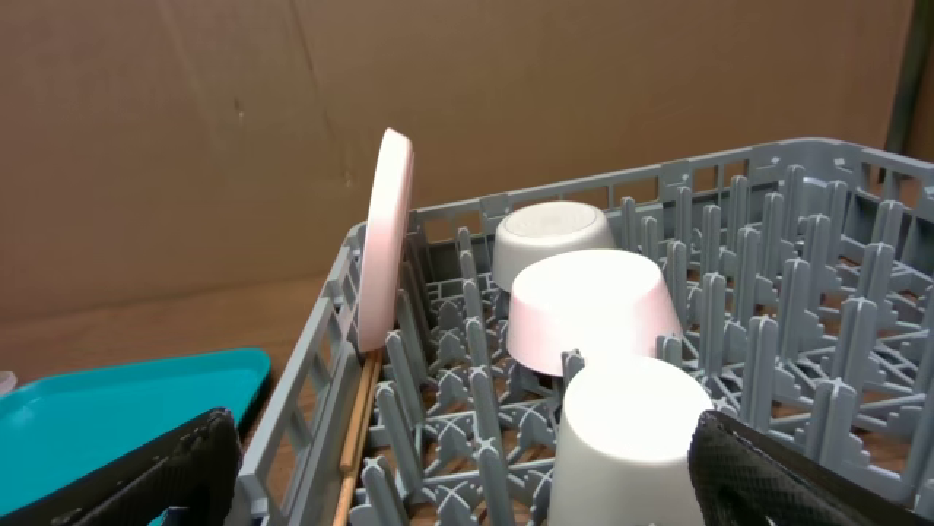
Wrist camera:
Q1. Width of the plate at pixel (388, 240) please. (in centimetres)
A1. 2.6

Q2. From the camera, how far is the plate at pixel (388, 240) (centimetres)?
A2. 31.0

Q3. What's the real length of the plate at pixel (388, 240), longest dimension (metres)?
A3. 0.157

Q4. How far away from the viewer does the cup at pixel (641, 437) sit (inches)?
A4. 6.8

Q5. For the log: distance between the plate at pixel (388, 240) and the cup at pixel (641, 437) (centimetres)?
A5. 19.5

